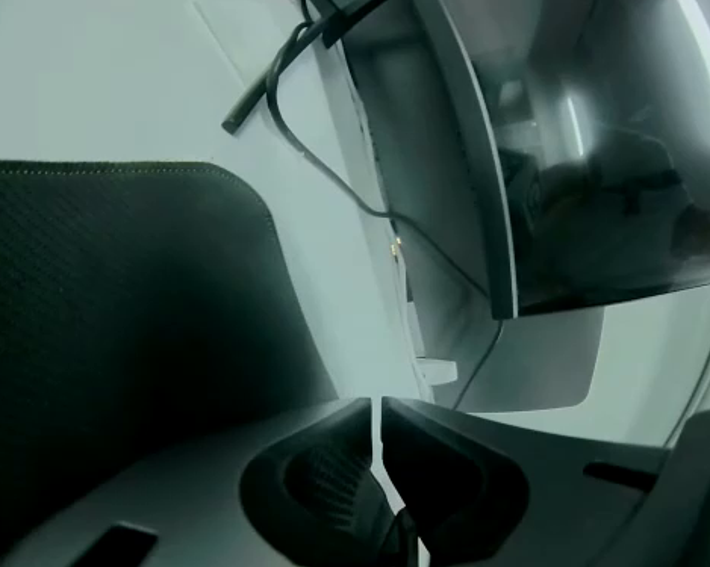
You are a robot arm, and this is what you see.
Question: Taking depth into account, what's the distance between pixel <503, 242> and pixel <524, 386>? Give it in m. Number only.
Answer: 0.264

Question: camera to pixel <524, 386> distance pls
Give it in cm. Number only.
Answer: 25.3

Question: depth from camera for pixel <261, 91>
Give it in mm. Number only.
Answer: 108

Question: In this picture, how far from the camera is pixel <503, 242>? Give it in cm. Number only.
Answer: 11.3

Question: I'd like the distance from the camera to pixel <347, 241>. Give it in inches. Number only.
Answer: 7.7

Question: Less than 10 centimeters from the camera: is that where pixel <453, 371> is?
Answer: No.

